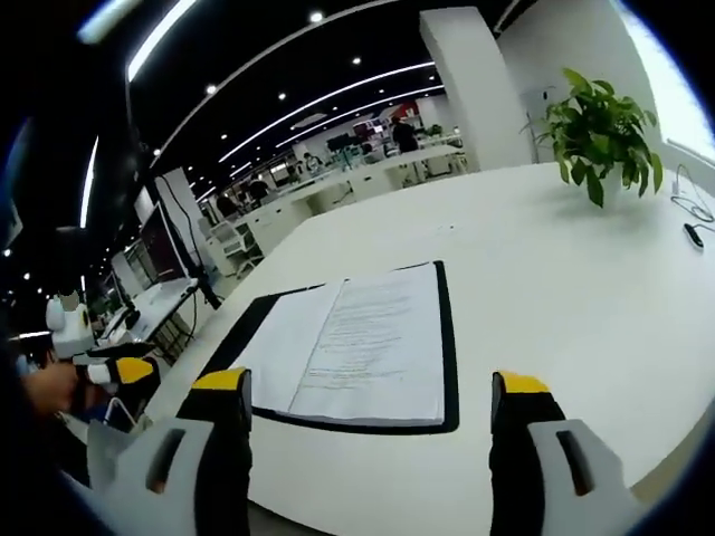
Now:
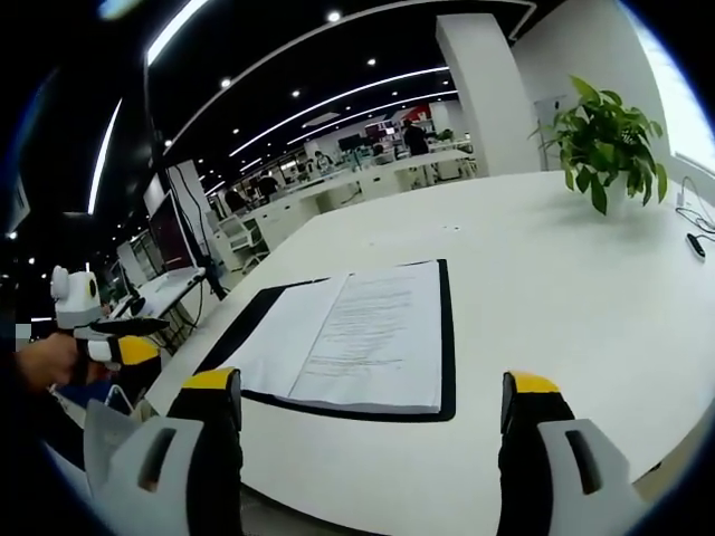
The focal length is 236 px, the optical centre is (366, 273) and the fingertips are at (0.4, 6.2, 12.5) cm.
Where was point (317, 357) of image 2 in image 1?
[316, 370]
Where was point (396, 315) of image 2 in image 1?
[394, 323]
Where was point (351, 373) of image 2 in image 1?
[351, 386]
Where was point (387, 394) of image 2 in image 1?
[389, 406]
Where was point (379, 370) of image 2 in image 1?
[380, 382]
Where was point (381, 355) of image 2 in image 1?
[381, 366]
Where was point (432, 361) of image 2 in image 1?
[434, 371]
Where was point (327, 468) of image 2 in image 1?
[332, 483]
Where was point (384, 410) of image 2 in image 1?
[387, 423]
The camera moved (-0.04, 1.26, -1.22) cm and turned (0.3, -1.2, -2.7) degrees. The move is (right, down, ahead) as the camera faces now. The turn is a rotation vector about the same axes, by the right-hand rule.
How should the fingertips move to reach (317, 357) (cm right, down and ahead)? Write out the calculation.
In image 1: (316, 370)
Lens distortion: too large to triangulate
Estimated depth ≈ 31.3 cm
Right of the camera ≈ -6.9 cm
Down from the camera ≈ 11.8 cm
From the fingertips = (right, down, depth) - fingertips = (-6.9, 11.8, 31.3) - (0.4, 6.2, 12.5) = (-7.3, 5.6, 18.8) cm
Is that point where the fingertips would close? no
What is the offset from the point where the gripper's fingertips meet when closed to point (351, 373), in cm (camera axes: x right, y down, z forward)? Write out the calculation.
In image 1: (351, 386)
Lens distortion: too large to triangulate
Estimated depth ≈ 27.0 cm
Right of the camera ≈ -1.9 cm
Down from the camera ≈ 12.2 cm
From the fingertips = (right, down, depth) - fingertips = (-1.9, 12.2, 27.0) - (0.4, 6.2, 12.5) = (-2.3, 6.0, 14.5) cm
Is that point where the fingertips would close? no
